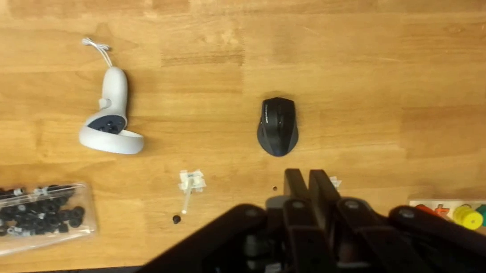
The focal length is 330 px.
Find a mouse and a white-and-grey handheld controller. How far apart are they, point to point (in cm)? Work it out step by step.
Mouse: at (278, 127), depth ≈ 55.0 cm
White-and-grey handheld controller: at (111, 113), depth ≈ 51.7 cm
Gap across the image ≈ 26.8 cm
Depth gap = 55.0 − 51.7 = 3.3 cm
Total distance = √(gap across the image² + depth gap²) = √(26.8² + 3.3²) = 27.0 cm
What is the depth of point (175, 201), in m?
0.612
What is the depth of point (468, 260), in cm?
10.1
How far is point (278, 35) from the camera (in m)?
0.531
